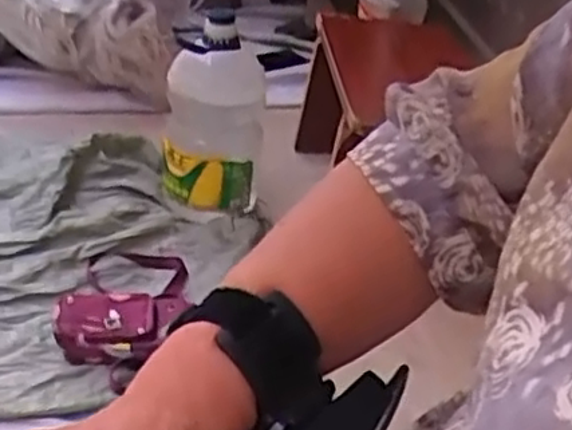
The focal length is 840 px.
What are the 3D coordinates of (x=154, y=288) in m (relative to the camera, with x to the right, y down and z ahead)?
(-0.202, 0.113, 1.280)

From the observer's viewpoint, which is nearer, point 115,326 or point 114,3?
point 115,326

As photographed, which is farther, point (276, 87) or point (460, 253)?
point (276, 87)

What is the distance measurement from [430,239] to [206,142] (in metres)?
1.07

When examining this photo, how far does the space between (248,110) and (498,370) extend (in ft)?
3.77

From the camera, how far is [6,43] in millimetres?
1972

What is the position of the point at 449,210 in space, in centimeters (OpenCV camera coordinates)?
(7.0, -0.2, 36.5)

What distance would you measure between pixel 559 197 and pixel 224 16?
1.15 meters

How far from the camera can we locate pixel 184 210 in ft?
4.90

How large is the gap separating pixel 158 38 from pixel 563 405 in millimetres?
1684

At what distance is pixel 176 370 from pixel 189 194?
1116 millimetres

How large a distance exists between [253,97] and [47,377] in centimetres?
59.3

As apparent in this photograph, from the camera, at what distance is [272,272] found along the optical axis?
349 millimetres

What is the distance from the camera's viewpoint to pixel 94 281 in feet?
4.02

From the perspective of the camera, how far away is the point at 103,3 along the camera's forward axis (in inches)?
71.21

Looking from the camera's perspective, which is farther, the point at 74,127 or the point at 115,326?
the point at 74,127

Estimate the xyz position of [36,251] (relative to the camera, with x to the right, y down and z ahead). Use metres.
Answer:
(-0.394, 0.057, 1.302)

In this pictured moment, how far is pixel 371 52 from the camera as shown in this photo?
5.809ft

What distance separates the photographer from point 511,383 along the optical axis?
266mm

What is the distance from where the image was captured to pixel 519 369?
0.26m

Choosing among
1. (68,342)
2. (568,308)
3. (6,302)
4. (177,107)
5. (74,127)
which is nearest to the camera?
(568,308)

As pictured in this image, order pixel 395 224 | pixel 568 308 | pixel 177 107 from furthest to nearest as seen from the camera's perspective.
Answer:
pixel 177 107 → pixel 395 224 → pixel 568 308

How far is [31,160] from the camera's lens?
1613 mm
